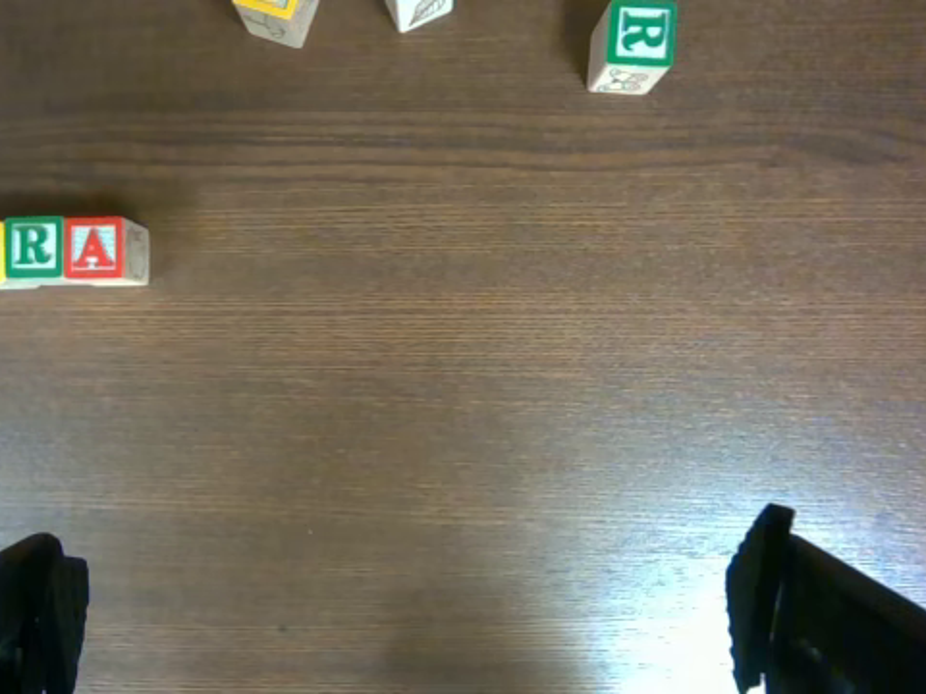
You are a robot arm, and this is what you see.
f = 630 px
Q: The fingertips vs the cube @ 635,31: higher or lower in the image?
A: In the image, the fingertips appear lower than the cube @ 635,31.
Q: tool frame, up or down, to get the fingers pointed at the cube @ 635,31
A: Shift up.
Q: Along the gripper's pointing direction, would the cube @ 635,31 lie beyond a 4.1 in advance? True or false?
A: True
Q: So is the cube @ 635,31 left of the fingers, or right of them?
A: Should be right.
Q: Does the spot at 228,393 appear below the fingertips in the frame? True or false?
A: False.
